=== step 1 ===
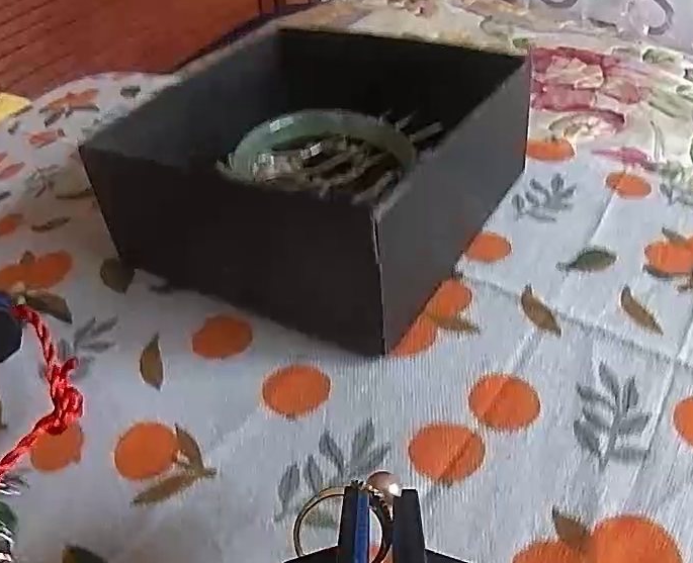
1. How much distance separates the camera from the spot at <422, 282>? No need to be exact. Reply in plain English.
Estimated at 19 centimeters.
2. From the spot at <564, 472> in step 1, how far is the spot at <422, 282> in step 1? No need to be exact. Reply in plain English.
They're about 7 centimeters apart.
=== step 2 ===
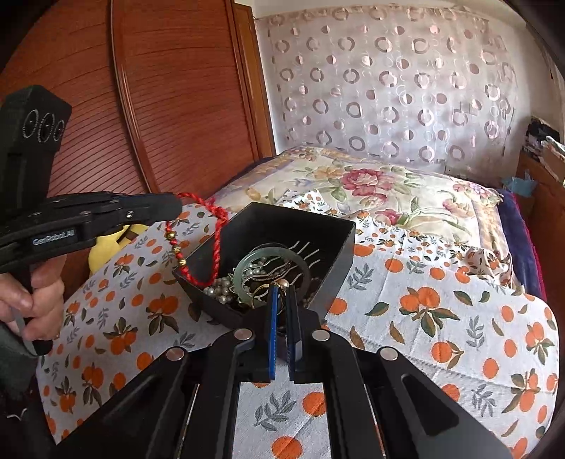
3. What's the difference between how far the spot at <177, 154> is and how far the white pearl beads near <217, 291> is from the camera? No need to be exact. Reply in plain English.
The spot at <177, 154> is farther by 65 centimeters.
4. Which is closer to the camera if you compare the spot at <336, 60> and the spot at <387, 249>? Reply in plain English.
The spot at <387, 249> is closer to the camera.
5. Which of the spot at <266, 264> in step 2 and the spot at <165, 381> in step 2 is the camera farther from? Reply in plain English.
That would be the spot at <266, 264> in step 2.
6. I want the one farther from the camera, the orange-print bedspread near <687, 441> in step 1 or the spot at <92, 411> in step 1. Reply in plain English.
The spot at <92, 411> in step 1, by depth.
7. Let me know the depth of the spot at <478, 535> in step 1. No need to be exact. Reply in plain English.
14 centimeters from the camera.
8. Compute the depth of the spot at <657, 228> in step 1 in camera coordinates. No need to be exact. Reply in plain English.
Roughly 23 centimeters.
